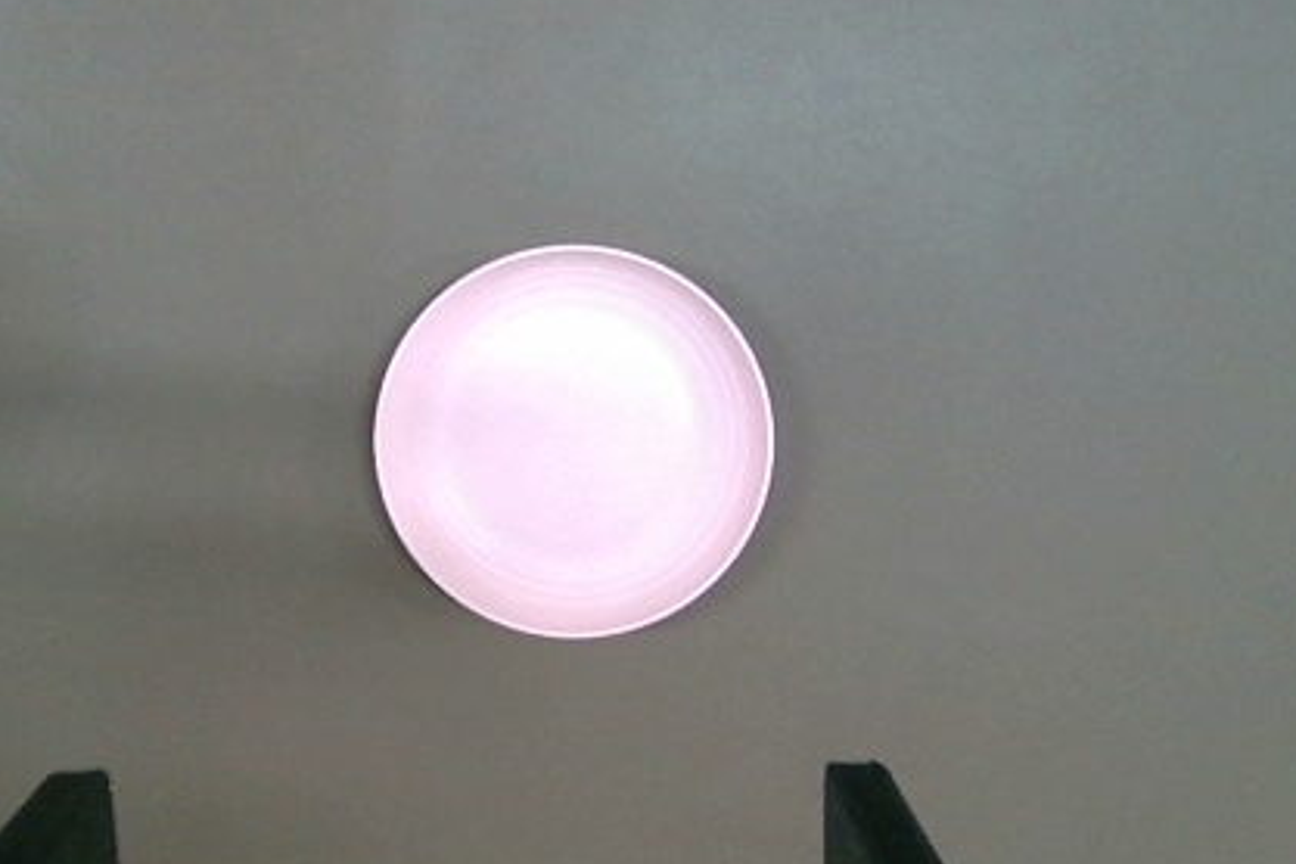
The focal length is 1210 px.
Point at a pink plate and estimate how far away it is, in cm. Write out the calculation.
Pixel: (576, 408)
Edges: (374, 441), (772, 441)
Size in the image = 772 - 374 = 398 px
Physical size: about 19.6 cm
Depth = focal length * physical size / size in the image = 1210 * 19.6 / 398 = 59.6 cm
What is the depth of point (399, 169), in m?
0.603
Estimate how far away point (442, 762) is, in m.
0.636
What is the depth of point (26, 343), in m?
0.621
